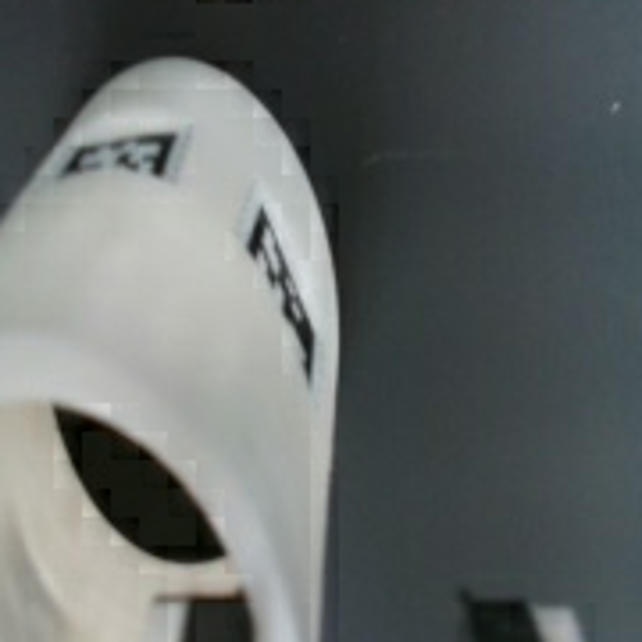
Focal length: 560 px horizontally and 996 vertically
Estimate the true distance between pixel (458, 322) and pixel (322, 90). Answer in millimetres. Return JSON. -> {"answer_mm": 56}
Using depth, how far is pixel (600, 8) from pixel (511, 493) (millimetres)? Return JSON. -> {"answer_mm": 83}
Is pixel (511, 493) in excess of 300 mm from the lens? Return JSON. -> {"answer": false}
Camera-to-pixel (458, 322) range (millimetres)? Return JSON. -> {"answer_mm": 169}
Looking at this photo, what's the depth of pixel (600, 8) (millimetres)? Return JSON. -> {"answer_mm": 158}
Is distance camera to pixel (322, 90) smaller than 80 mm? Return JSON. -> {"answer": false}
